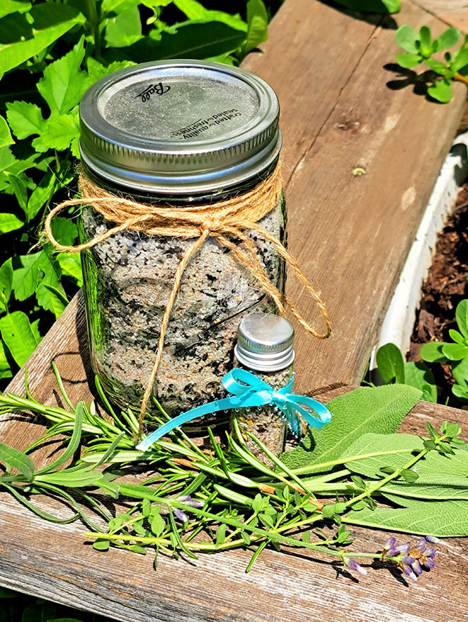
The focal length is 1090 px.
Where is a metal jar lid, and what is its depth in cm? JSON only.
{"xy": [179, 127], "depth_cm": 45.1}
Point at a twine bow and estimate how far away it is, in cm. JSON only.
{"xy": [198, 230], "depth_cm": 44.5}
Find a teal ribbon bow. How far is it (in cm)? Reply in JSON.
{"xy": [251, 398], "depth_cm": 46.4}
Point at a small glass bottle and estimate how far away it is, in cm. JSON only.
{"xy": [270, 369], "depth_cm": 45.9}
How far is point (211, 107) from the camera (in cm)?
46.7
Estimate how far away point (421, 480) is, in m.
0.48
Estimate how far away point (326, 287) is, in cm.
62.3
